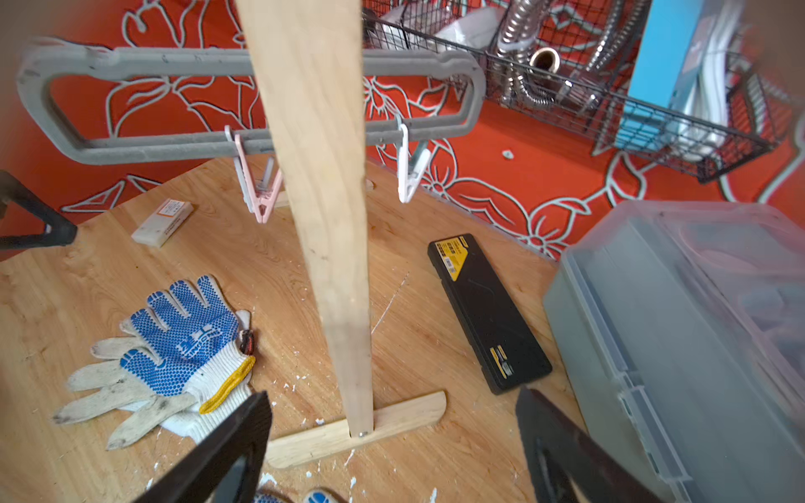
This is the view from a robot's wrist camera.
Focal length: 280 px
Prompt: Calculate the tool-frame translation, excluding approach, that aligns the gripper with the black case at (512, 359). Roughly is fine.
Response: It's 16 cm to the right and 22 cm down.

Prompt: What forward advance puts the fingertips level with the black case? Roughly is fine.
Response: 22 cm along the approach axis.

